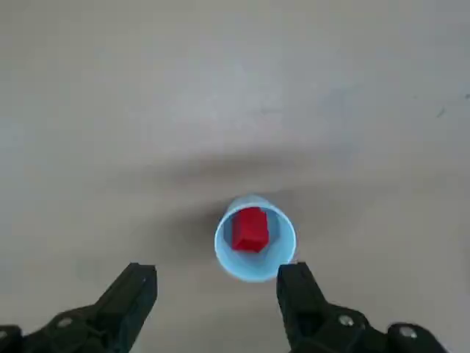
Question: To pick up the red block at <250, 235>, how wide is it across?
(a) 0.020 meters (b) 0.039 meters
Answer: b

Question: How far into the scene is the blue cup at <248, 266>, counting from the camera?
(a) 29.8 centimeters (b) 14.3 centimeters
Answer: a

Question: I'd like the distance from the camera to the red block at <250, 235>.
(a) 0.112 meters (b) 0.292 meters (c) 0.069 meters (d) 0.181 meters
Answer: b

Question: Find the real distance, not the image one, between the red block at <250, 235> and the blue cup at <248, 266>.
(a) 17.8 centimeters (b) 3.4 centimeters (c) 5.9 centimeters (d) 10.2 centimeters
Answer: b

